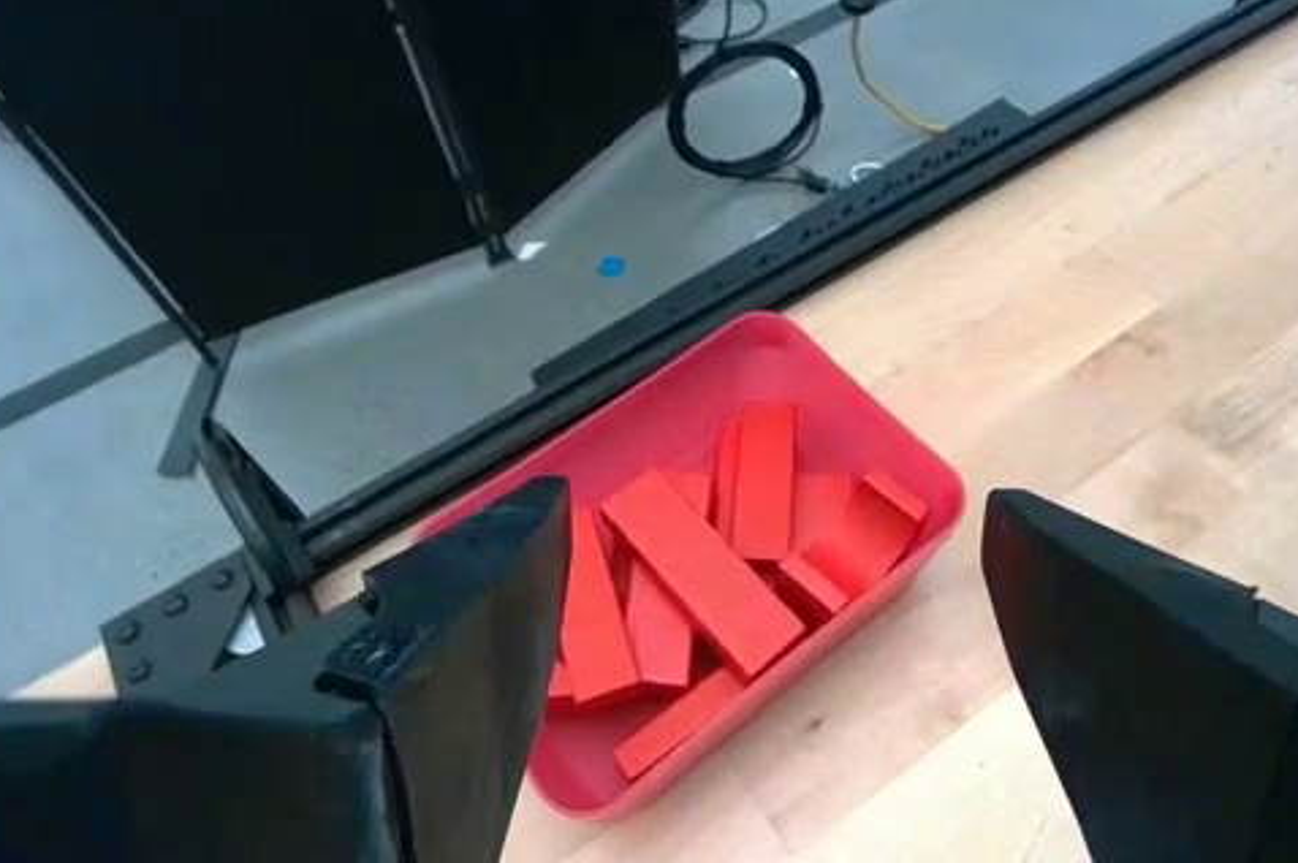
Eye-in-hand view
Q1. how wide would u say the red block at (734,609) is
A1. Roughly 1.1 in.

Q2. So how long's the red block at (734,609)?
A2. Roughly 3.5 in.

